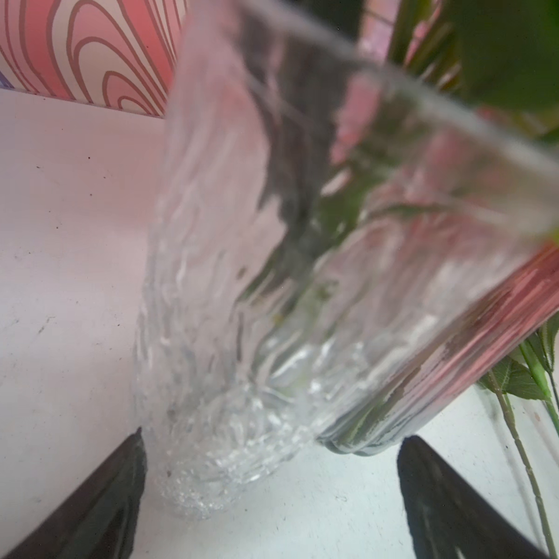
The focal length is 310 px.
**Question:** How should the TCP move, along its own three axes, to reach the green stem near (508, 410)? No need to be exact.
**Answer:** 0.21m to the right / 0.13m down / 0.13m forward

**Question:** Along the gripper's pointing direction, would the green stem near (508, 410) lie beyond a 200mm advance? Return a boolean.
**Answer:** false

